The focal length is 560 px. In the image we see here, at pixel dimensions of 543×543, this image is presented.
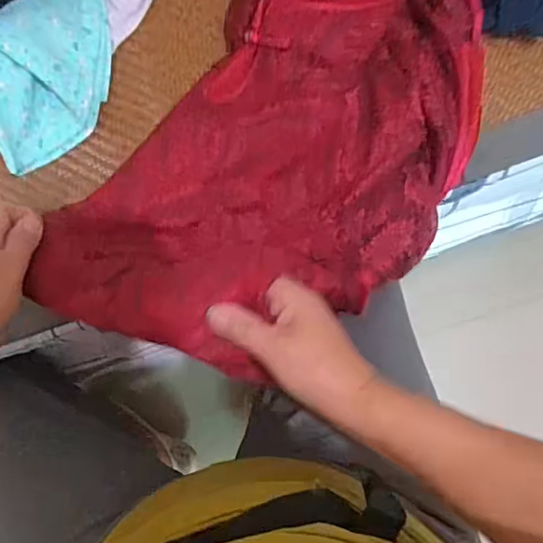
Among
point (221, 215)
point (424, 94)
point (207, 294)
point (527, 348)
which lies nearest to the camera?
point (207, 294)

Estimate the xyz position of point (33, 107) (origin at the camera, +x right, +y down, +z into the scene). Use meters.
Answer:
(-0.230, -0.158, 0.540)

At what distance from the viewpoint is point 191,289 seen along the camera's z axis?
0.398 m

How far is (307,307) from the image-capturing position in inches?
15.09

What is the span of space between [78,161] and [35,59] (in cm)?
9.7

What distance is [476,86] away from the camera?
573 mm

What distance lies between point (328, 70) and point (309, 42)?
0.102 feet

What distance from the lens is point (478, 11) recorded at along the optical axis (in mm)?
590

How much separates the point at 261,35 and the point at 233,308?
0.932 feet

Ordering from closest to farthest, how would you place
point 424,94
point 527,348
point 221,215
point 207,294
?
point 207,294 < point 221,215 < point 424,94 < point 527,348

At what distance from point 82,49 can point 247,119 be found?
0.579 feet

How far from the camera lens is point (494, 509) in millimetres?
316

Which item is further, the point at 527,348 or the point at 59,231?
the point at 527,348

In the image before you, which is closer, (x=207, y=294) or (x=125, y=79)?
(x=207, y=294)

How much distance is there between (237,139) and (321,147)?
3.06 inches

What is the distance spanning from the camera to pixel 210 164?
52.3 centimetres

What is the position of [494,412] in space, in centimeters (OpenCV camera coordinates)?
(40.1, 25.7, 104.4)

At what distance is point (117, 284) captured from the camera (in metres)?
0.406

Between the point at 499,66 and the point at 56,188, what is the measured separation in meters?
0.459

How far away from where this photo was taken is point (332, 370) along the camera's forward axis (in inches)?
14.59

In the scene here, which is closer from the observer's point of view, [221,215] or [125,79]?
[221,215]

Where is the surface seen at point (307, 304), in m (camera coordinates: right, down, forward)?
(0.023, 0.023, 0.385)

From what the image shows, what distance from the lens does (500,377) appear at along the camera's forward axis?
107.2cm
